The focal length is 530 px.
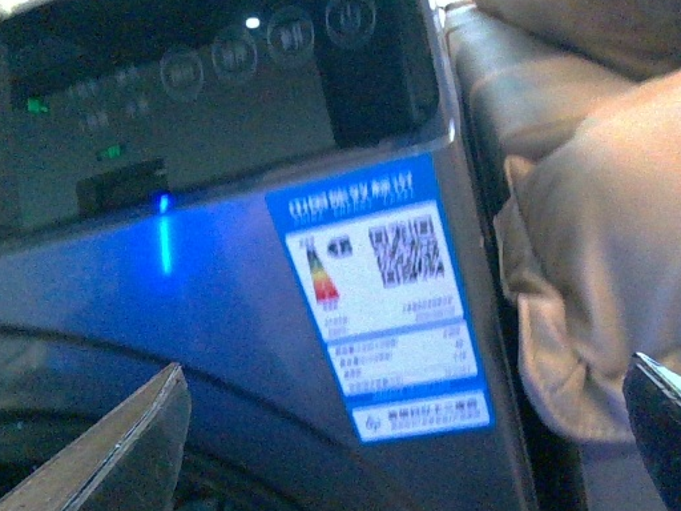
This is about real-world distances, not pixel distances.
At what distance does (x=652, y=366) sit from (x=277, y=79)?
0.523ft

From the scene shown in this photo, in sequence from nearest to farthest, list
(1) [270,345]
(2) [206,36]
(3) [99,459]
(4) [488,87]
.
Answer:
1. (3) [99,459]
2. (2) [206,36]
3. (1) [270,345]
4. (4) [488,87]

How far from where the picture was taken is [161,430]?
0.088 m

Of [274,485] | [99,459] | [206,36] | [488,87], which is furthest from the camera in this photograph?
[488,87]

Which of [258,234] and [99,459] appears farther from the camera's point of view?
[258,234]

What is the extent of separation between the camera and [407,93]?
0.192 meters

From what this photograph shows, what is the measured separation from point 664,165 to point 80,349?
0.999 feet

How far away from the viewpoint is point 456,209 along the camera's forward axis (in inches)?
8.12

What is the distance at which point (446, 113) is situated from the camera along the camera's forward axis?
0.636 feet

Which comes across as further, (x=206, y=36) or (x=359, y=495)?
(x=359, y=495)

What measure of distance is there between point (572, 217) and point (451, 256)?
0.090 metres

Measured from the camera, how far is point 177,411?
0.311ft

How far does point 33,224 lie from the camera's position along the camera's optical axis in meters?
0.239

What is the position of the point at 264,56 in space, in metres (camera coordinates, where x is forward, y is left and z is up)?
(0.199, 0.029, 0.075)

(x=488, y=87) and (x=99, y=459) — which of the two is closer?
(x=99, y=459)

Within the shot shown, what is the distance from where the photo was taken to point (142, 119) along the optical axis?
8.46 inches

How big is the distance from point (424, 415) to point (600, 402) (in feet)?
0.257

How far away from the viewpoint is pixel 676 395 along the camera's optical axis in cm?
8.4

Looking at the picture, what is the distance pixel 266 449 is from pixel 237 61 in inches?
7.73

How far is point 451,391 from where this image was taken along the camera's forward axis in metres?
0.246

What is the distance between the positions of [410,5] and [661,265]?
0.157m

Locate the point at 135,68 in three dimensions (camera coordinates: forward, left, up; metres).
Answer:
(0.210, 0.082, 0.074)

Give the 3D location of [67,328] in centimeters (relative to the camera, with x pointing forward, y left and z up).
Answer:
(26.5, 13.6, -3.6)
